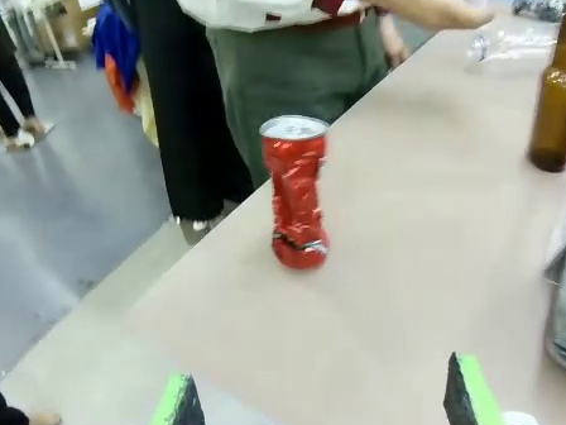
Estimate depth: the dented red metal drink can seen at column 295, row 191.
36.4 cm
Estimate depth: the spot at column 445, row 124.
57.1 cm
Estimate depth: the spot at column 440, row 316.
34.9 cm
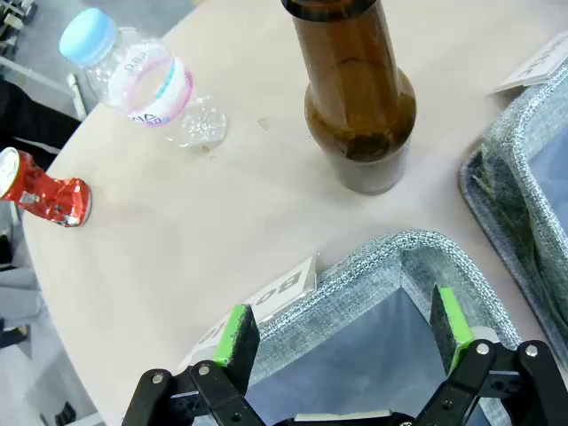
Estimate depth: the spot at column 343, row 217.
24.7 cm
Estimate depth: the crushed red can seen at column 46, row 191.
27.7 cm
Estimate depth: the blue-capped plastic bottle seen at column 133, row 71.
16.4 cm
